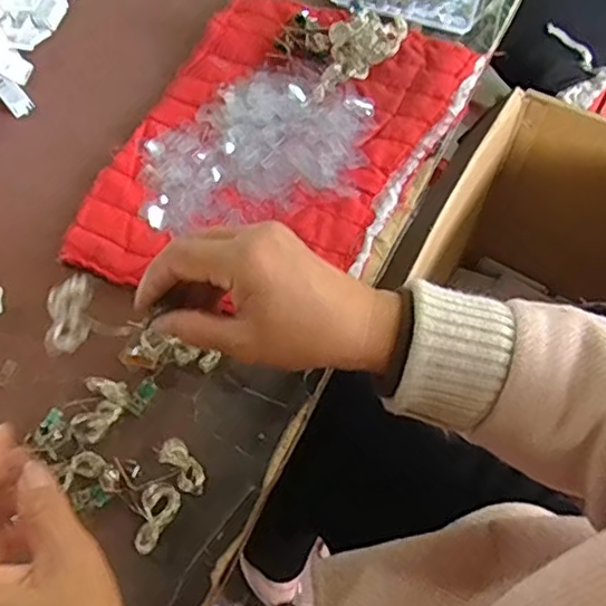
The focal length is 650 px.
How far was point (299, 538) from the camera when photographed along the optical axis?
30.48 inches

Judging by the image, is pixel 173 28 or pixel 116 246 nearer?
pixel 116 246

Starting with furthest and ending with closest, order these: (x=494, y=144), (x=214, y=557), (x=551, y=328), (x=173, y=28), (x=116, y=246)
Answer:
1. (x=494, y=144)
2. (x=173, y=28)
3. (x=116, y=246)
4. (x=214, y=557)
5. (x=551, y=328)

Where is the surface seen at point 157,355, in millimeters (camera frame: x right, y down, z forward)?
(-96, 35, 438)

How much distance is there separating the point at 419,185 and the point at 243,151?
0.454 feet

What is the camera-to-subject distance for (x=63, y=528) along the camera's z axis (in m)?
0.285

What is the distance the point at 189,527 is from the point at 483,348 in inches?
8.09

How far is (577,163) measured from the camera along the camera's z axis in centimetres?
89.2

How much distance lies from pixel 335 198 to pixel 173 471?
228 millimetres

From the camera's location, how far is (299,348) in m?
0.338

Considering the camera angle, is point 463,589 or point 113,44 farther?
point 113,44

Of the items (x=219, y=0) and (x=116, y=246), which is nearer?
(x=116, y=246)

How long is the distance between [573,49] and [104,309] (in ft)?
2.378

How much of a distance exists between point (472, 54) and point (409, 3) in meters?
0.081

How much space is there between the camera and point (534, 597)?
0.265 meters

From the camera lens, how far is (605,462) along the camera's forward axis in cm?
33.7

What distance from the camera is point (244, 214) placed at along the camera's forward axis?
48.9cm

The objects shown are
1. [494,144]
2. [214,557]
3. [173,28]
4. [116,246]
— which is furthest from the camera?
[494,144]

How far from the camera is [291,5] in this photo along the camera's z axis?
1.898 feet

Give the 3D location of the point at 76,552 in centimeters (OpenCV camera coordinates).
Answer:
(-9.4, 10.4, 27.7)

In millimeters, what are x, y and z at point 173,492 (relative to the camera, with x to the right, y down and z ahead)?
(-78, 115, 402)

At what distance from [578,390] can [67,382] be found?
1.041ft

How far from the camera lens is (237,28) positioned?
55.8 centimetres
